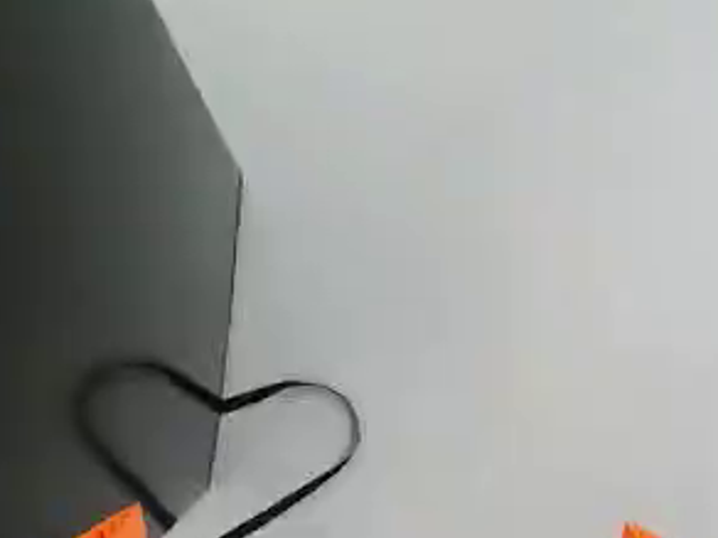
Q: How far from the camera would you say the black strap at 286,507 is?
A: Roughly 85.7 cm
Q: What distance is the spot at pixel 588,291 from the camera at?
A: Roughly 93.4 cm
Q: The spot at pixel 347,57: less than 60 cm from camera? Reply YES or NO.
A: NO
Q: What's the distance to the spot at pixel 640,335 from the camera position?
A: Roughly 92.5 cm
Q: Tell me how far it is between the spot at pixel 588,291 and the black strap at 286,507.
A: Roughly 58.4 cm
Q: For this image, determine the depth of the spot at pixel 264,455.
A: Roughly 86.7 cm
